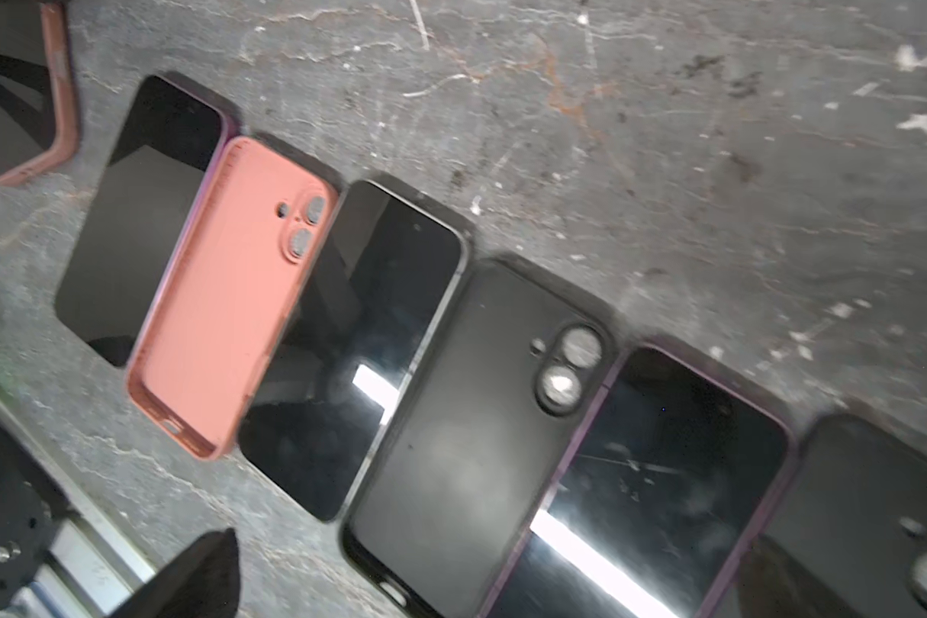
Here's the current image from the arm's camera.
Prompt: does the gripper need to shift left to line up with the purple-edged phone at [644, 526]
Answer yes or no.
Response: no

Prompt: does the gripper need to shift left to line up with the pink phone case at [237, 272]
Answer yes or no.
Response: yes

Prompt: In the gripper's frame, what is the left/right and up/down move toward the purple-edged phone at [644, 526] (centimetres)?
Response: right by 6.5 centimetres / down by 9.5 centimetres

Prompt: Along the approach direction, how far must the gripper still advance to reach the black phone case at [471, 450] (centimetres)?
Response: 11.0 centimetres

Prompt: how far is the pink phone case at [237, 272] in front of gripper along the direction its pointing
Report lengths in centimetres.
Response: 18.1 centimetres

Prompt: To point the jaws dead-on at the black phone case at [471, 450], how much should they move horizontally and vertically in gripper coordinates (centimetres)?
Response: left by 0.6 centimetres / down by 8.6 centimetres

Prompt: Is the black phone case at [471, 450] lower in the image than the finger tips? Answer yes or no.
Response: no

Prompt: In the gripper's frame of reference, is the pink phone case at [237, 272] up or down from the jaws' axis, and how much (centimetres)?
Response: down by 3.8 centimetres

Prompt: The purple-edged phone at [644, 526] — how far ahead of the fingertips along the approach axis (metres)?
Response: 0.079 metres

